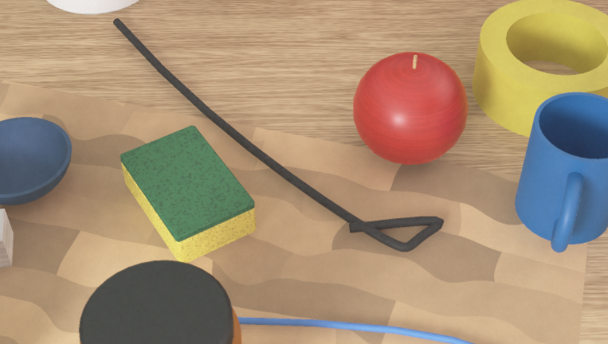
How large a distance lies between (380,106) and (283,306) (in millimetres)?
153

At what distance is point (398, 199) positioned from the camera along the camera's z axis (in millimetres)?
666

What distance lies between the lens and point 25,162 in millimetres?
688

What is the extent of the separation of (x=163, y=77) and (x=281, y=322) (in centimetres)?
26.3

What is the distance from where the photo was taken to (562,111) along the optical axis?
63.3cm

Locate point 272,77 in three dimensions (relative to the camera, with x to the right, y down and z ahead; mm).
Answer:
(-26, -77, 760)

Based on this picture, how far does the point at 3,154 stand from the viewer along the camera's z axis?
0.69 meters

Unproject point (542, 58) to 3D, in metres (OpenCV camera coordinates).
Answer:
(0.196, -0.093, 0.772)

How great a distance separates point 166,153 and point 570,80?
0.30 m

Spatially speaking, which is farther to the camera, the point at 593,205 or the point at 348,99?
the point at 348,99

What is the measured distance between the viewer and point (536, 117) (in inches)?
23.95

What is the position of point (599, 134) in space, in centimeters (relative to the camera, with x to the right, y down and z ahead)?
(20.1, -2.5, 63.9)

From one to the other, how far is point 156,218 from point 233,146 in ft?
0.33

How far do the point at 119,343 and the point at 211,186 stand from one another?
0.669ft

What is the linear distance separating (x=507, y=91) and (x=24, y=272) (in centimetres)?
36.7

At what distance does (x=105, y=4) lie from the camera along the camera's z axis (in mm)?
810

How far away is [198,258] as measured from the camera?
63.0 centimetres

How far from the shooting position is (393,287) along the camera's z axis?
2.009 feet

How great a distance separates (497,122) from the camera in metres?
0.72
